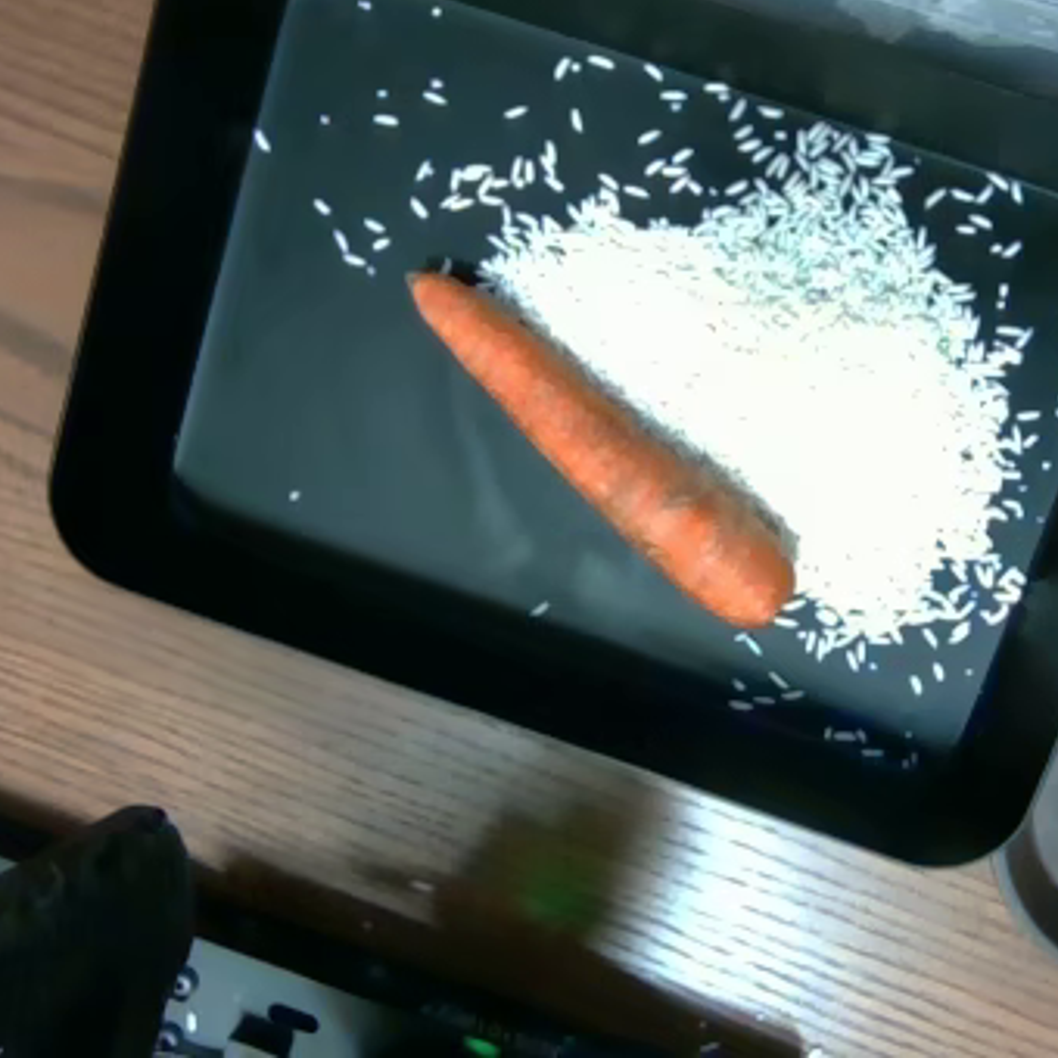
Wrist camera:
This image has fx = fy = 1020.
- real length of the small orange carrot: 13.3 cm.
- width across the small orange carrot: 2.4 cm.
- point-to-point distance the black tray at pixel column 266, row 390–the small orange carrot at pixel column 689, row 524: 13.3 cm.
